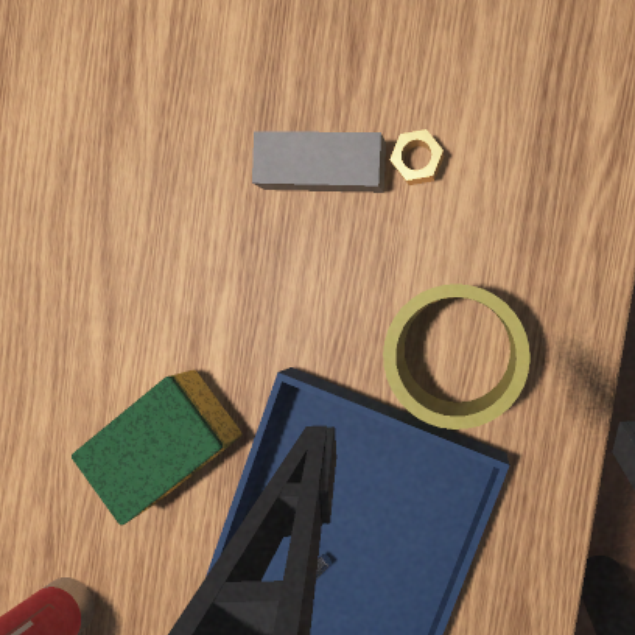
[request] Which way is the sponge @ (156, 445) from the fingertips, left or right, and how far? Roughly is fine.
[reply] left by 18 centimetres
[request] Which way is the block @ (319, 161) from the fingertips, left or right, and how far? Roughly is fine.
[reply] left by 6 centimetres
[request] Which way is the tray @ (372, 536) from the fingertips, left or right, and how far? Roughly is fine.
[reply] left by 3 centimetres
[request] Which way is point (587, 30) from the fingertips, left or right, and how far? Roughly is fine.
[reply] right by 12 centimetres
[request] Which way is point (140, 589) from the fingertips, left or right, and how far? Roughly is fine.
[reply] left by 22 centimetres
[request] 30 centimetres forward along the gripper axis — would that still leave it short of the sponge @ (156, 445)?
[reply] no
